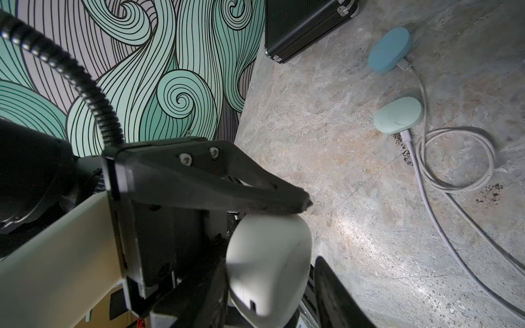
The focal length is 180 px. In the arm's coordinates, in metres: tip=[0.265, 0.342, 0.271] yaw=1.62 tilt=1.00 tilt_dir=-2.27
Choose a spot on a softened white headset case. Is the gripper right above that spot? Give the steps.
Softened white headset case: at (267, 255)
Where the gripper would land: (406, 219)
Error right in the image ~ 0.015 m, ignoring height (the point only appears left of the landing spot because of the viewpoint)
Error up in the image ~ 0.011 m, ignoring height (the point only appears below the landing spot because of the viewpoint)
Image right, in the arm's axes = (cos(yaw), sin(yaw)) = (cos(1.62), sin(1.62)) = (-0.049, 0.999)
Image up, in the arm's axes = (-sin(yaw), cos(yaw)) = (-0.999, -0.049)
Move = error right * image right + error up * image up = 0.015 * (-0.049, 0.999) + 0.011 * (-0.999, -0.049) = (-0.012, 0.014) m
Goal = tip + move = (0.265, 0.342) + (-0.012, 0.014) = (0.253, 0.356) m
Length of the move = sqrt((-0.012)**2 + 0.014**2) = 0.018 m
Lined up (within 0.02 m)? 0.018 < 0.02, so yes
